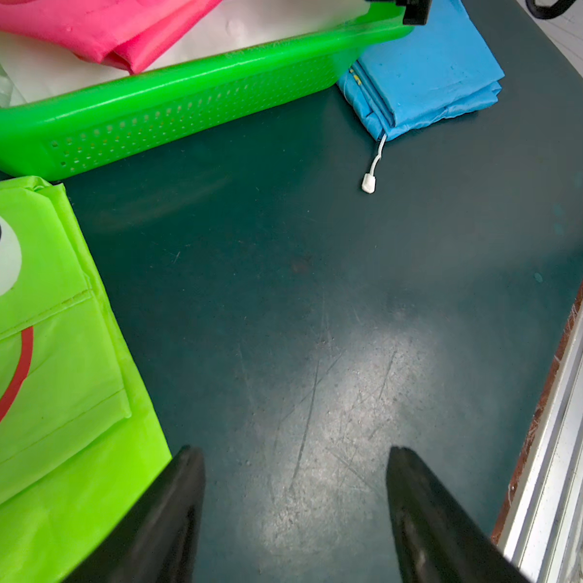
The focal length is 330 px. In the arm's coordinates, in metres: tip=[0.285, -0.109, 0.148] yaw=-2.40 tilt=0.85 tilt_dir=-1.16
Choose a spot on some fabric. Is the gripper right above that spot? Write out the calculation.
Fabric: pixel (426, 77)
Spot straight below the gripper: (228, 431)
Gap right in the image: about 0.187 m
Gap up in the image: about 0.325 m
Image right, in the arm's axes = (cos(yaw), sin(yaw)) = (cos(-2.40), sin(-2.40)) = (-0.737, -0.675)
Image up, in the arm's axes = (-sin(yaw), cos(yaw)) = (0.675, -0.737)
Move = gap right * image right + gap up * image up = 0.187 * (-0.737, -0.675) + 0.325 * (0.675, -0.737) = (0.082, -0.366) m
Target = tip + move = (0.285, -0.109) + (0.082, -0.366) = (0.367, -0.475) m
Distance to move = sqrt(0.082^2 + (-0.366)^2) = 0.375 m
Lined up (within 0.02 m)? 0.375 >= 0.02, so no
